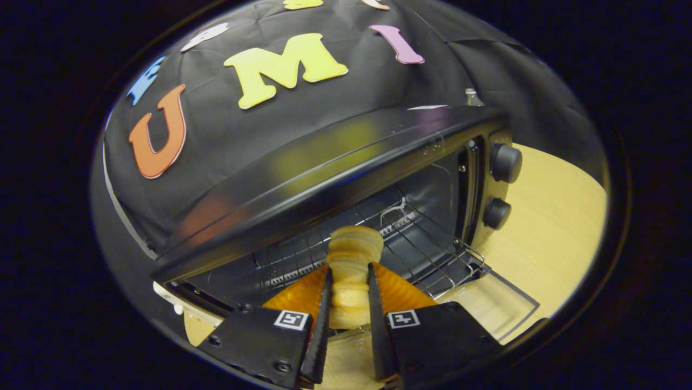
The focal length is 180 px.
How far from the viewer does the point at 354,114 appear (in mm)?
426

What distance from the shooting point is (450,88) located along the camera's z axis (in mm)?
488

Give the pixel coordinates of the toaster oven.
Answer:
(378, 162)

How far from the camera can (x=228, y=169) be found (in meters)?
0.368

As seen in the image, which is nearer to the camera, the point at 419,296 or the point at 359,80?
the point at 419,296

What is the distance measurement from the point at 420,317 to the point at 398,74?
0.662m

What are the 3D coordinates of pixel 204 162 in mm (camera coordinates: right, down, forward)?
(-388, -122, 338)

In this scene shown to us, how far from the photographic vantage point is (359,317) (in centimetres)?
9.5

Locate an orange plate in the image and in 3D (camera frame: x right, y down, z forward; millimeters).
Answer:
(403, 292), at (32, 63, 91)

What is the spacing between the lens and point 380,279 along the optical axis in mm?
111

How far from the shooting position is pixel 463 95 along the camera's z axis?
0.505 m

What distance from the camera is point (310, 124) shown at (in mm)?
402

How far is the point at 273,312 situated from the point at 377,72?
636 mm

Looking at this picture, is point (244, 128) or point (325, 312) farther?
point (244, 128)

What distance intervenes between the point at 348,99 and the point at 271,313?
518 millimetres

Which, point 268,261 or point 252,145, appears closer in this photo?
point 268,261

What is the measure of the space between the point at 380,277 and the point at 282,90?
0.511 meters

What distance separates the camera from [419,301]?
0.079 m

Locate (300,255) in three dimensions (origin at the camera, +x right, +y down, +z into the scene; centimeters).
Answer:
(-7.1, 8.6, 23.4)

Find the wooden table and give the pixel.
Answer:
[557,216]
